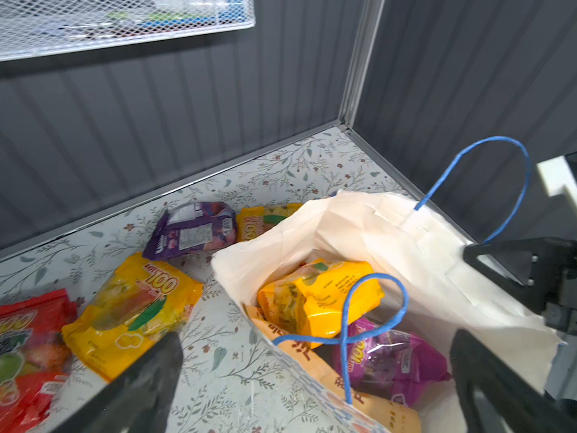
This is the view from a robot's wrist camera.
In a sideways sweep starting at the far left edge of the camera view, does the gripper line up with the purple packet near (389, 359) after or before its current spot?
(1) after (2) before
1
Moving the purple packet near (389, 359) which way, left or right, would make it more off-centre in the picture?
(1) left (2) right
2
